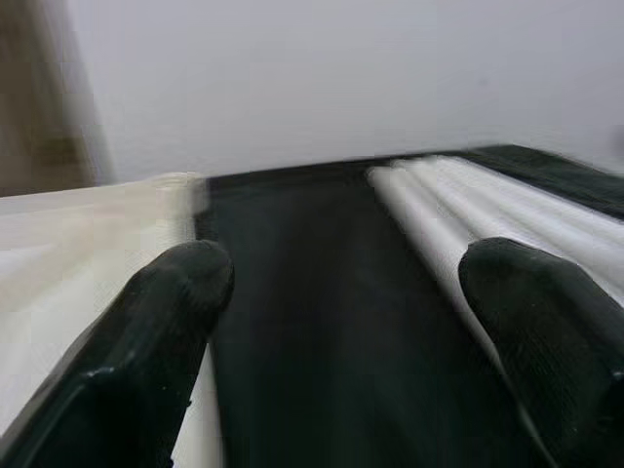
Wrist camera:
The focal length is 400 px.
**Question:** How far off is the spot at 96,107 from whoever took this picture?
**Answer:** ~47.9 cm

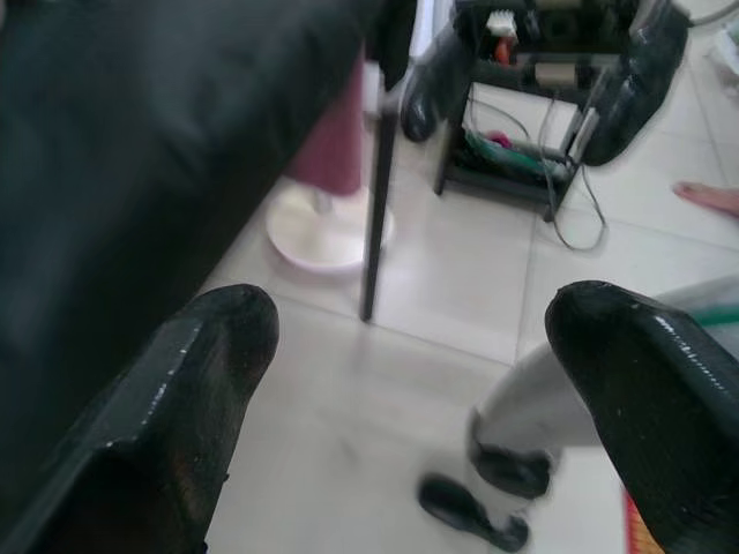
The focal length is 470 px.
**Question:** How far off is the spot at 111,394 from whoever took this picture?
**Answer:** ~6.2 cm

